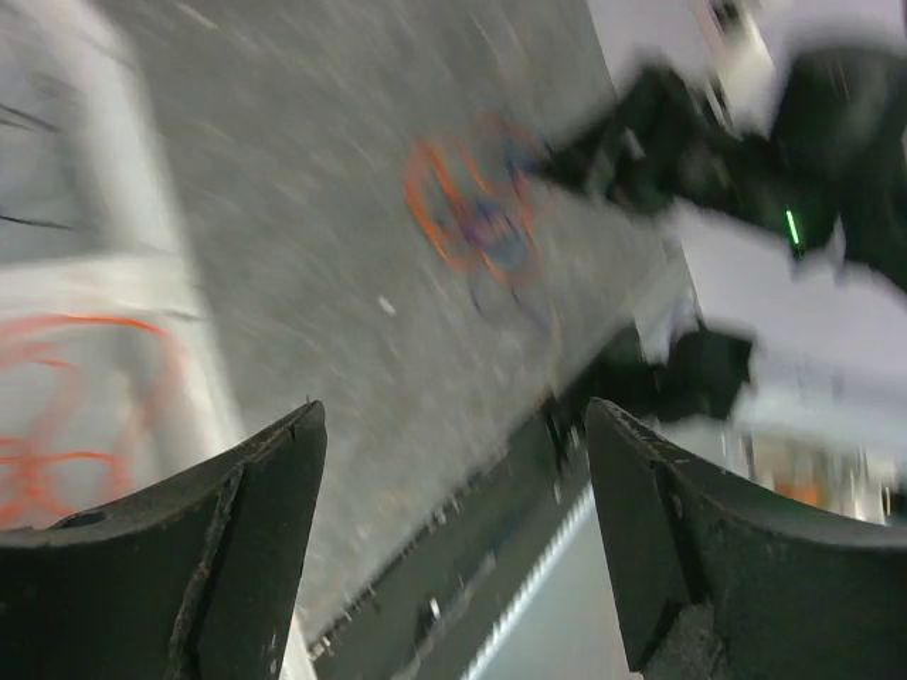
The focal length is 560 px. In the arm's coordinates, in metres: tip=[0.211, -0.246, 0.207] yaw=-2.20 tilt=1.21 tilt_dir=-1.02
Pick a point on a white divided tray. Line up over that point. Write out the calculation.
White divided tray: pixel (121, 265)
Going straight down, the gripper lands at: (222, 426)
Offset right in the image ≈ -0.055 m
Offset up in the image ≈ 0.057 m
Image right, in the arm's axes = (cos(yaw), sin(yaw)) = (cos(-2.20), sin(-2.20)) = (-0.589, -0.808)
Image up, in the arm's axes = (-sin(yaw), cos(yaw)) = (0.808, -0.589)
Move = offset right * image right + offset up * image up = -0.055 * (-0.589, -0.808) + 0.057 * (0.808, -0.589) = (0.078, 0.011) m
Target = tip + move = (0.211, -0.246) + (0.078, 0.011) = (0.289, -0.235) m
Length of the move = sqrt(0.078^2 + 0.011^2) = 0.079 m
Lined up before moving (within 0.02 m)? 0.079 >= 0.02, so no
